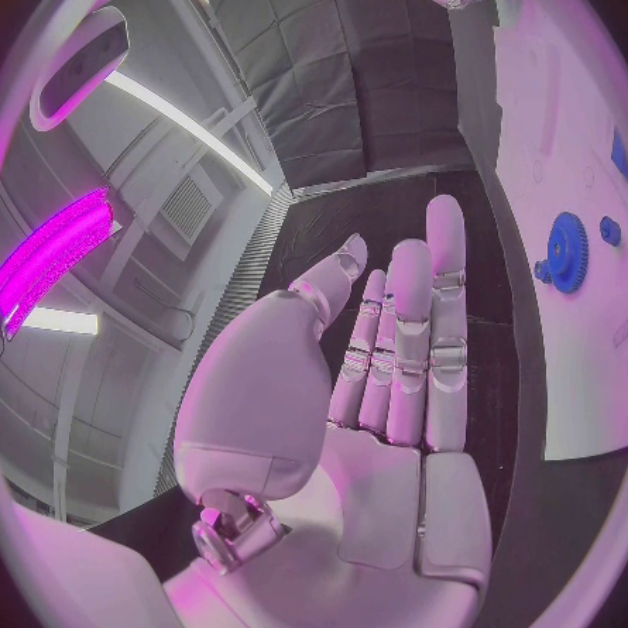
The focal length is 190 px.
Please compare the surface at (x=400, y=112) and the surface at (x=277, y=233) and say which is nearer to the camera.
I'd say the surface at (x=400, y=112).
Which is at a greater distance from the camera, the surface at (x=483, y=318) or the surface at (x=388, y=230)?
That would be the surface at (x=388, y=230).
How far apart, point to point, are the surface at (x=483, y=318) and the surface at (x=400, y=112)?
roughly 993 mm
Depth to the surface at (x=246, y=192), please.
I'd estimate 2093 mm.
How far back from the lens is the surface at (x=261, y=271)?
1241 mm.
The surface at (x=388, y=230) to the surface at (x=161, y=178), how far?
It's about 1766 mm.
